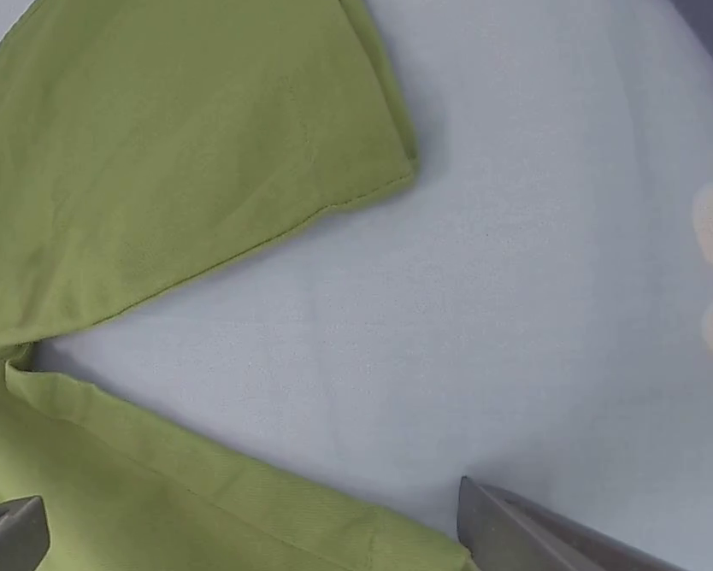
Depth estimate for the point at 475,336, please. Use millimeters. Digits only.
97
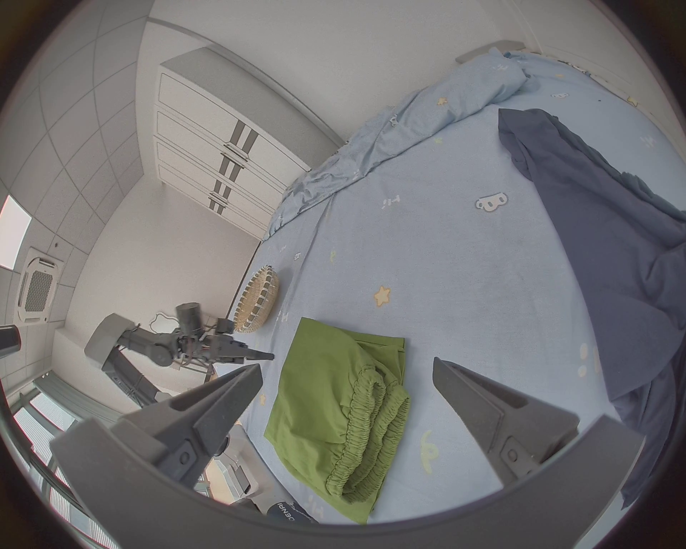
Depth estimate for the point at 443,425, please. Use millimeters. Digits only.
156
